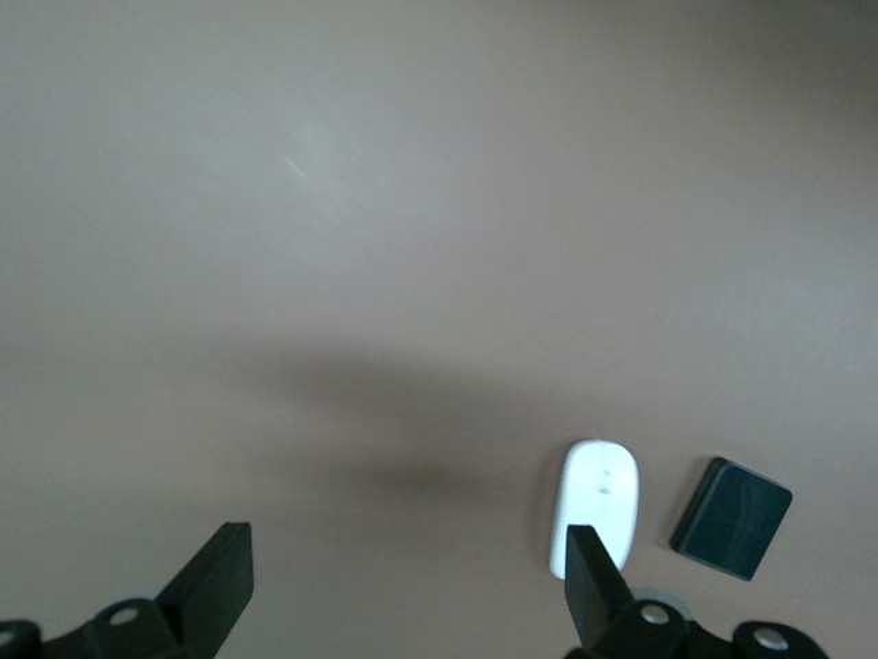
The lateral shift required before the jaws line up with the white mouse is 13 cm to the right.
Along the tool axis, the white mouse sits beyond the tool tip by 23 cm.
